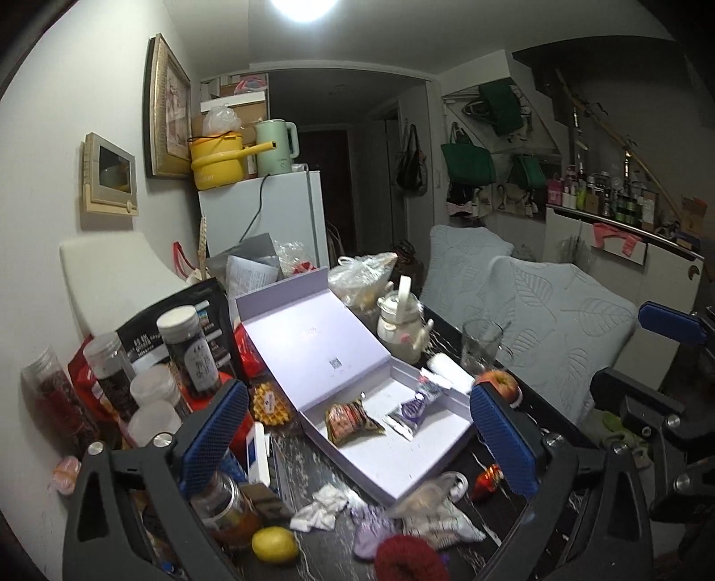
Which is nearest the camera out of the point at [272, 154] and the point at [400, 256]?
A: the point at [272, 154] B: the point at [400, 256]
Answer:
A
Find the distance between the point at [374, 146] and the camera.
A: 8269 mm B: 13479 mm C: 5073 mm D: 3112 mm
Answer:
D
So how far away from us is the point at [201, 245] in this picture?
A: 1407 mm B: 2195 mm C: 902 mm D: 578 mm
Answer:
D
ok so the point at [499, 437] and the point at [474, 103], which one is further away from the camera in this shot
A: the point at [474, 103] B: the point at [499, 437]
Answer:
A
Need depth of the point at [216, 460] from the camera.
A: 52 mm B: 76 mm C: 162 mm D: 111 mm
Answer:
B
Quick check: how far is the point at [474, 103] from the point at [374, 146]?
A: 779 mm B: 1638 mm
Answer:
B
